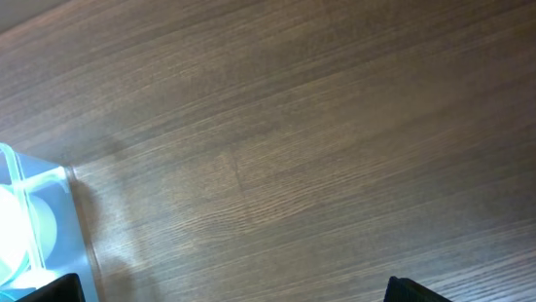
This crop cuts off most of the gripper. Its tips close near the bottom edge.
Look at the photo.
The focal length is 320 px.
| the container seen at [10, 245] sideways correction | Left 29.2 cm. |
| end effector to the container axial | 24.5 cm. |
